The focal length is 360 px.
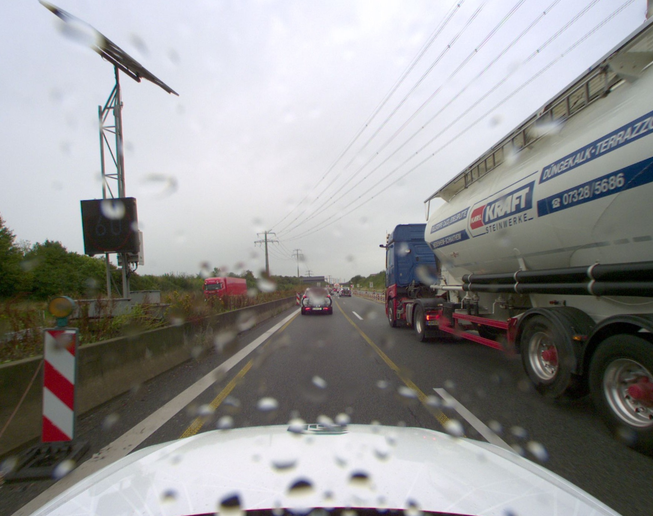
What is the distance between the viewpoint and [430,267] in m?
12.8

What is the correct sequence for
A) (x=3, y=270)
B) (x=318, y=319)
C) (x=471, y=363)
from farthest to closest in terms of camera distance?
(x=3, y=270) → (x=318, y=319) → (x=471, y=363)

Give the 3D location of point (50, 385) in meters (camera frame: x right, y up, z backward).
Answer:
(-2.55, -1.16, -3.17)

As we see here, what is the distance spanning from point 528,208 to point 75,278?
167ft

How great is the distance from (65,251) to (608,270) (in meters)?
55.4

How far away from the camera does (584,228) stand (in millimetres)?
4095

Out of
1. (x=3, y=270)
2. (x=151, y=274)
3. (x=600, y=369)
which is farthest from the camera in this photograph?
(x=151, y=274)

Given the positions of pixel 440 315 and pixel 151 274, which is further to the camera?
pixel 151 274

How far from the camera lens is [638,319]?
395 centimetres

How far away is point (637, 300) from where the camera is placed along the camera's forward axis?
395 centimetres

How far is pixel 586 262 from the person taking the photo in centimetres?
434

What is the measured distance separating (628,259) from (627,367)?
1.05m

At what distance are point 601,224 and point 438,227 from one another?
179 inches

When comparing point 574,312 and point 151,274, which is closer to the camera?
point 574,312

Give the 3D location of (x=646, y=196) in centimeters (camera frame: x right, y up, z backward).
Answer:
(274, 51, -329)

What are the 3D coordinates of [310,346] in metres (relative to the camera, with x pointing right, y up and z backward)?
(-0.44, -2.31, -9.45)

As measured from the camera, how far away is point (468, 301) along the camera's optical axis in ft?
26.4

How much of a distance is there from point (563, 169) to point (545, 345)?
2051mm

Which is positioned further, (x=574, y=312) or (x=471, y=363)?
(x=471, y=363)

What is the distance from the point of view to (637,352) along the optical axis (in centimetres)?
333

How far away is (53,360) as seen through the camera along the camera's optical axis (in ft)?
10.6

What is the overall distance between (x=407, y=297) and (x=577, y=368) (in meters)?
8.80

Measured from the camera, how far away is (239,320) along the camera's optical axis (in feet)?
41.8
